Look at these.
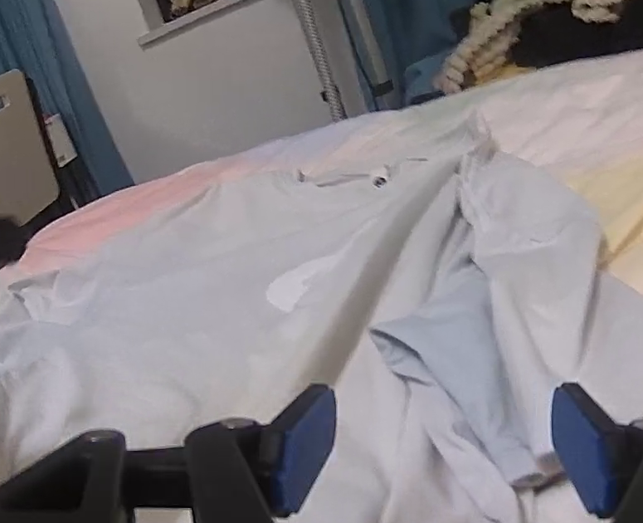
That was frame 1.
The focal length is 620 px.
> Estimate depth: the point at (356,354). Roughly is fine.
about 31 cm
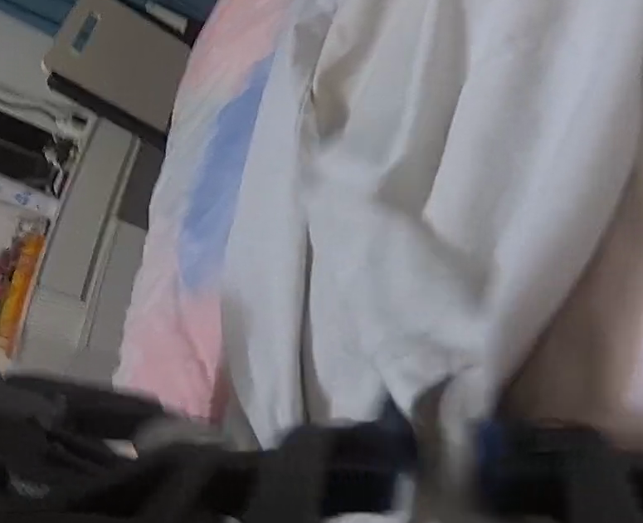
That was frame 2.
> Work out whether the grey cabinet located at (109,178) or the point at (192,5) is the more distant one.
the point at (192,5)
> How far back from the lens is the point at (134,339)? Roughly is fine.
about 61 cm
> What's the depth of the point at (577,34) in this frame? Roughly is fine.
about 16 cm
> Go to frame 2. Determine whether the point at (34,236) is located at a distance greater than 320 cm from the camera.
no
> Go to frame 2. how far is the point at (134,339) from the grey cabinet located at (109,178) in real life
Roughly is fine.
about 107 cm
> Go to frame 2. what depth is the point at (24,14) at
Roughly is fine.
about 193 cm
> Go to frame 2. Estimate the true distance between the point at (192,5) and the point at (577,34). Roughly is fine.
about 204 cm
